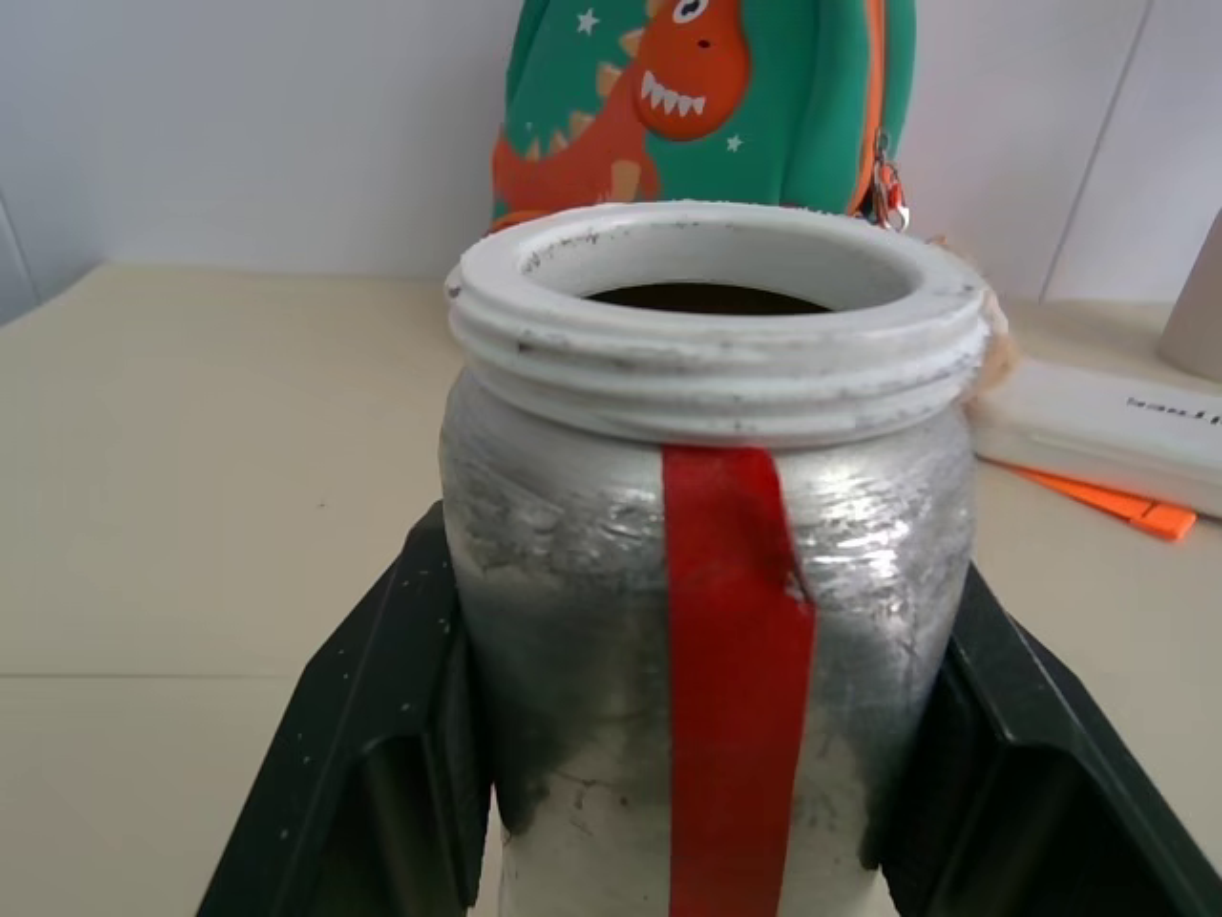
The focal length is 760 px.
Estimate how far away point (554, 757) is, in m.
0.064
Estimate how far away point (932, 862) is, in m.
0.064
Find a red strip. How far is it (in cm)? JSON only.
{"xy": [739, 612], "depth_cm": 5.5}
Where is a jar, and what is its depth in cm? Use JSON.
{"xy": [579, 386], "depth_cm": 5.4}
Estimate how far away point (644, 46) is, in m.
0.387
